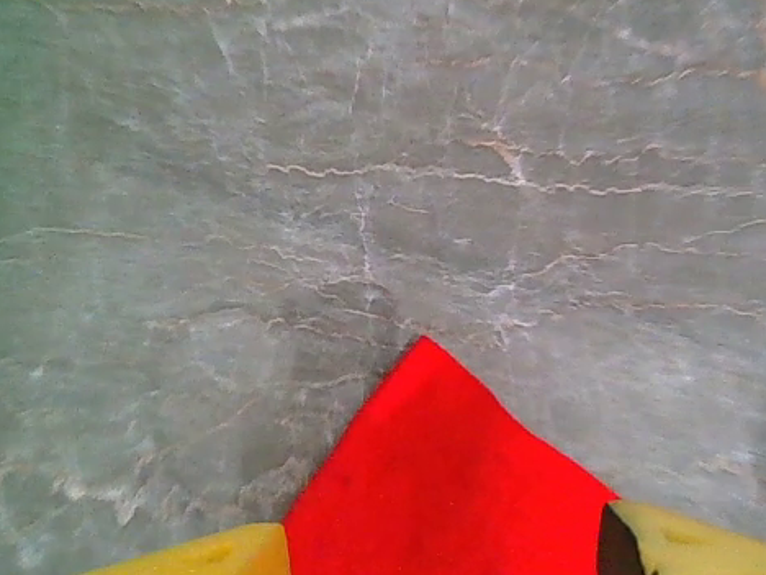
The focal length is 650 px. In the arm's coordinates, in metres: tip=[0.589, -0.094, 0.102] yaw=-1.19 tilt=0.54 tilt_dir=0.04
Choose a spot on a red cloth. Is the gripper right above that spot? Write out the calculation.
Red cloth: at (444, 533)
Spot straight below the gripper: (385, 445)
Error right in the image: about 0.016 m
Error up in the image: about -0.025 m
Image right, in the arm's axes = (cos(yaw), sin(yaw)) = (cos(-1.19), sin(-1.19)) = (0.372, -0.928)
Image up, in the arm's axes = (-sin(yaw), cos(yaw)) = (0.928, 0.372)
Move = error right * image right + error up * image up = 0.016 * (0.372, -0.928) + (-0.025) * (0.928, 0.372) = (-0.017, -0.024) m
Goal = tip + move = (0.589, -0.094) + (-0.017, -0.024) = (0.572, -0.118) m
Distance to move = sqrt((-0.017)^2 + (-0.024)^2) = 0.029 m
Lined up (within 0.02 m)? 0.029 >= 0.02, so no
